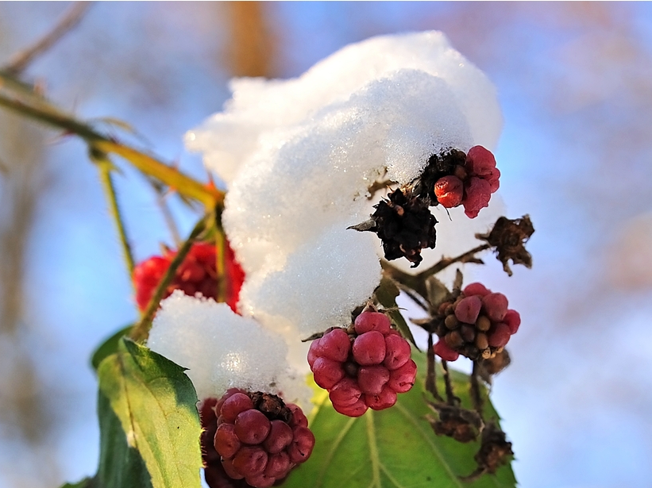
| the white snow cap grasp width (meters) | 0.037 |
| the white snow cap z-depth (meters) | 0.140 |
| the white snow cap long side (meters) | 0.060 |
